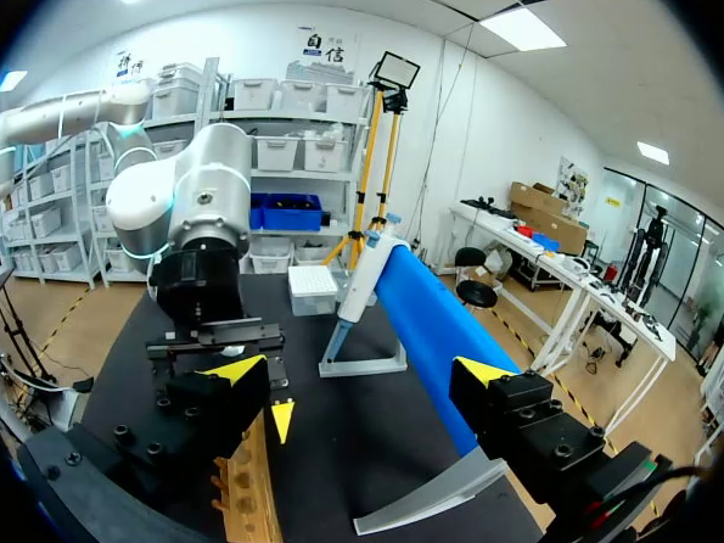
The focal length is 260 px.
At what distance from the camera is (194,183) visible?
0.217 metres

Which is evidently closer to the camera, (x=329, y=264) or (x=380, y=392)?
(x=380, y=392)

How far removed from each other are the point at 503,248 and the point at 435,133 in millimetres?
1596

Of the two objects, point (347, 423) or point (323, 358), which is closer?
point (347, 423)

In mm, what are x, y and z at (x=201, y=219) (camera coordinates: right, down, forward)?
(-150, -48, 203)

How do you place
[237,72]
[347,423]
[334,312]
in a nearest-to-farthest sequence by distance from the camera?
[347,423] → [334,312] → [237,72]

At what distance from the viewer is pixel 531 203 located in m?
2.553

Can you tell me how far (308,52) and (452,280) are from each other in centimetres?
270.6

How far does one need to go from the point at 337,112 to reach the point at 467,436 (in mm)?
1859

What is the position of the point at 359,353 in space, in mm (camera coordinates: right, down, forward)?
(-5, 164, 495)

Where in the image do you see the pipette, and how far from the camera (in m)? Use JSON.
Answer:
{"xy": [359, 290], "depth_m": 0.311}

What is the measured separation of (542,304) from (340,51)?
10.863 feet

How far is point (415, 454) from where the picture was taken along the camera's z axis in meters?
0.304

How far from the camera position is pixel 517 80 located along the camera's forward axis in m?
2.106

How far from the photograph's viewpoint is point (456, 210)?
2252 millimetres

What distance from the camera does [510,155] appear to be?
2.567 m

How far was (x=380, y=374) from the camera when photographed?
45.1cm

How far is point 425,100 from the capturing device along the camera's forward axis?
2058mm
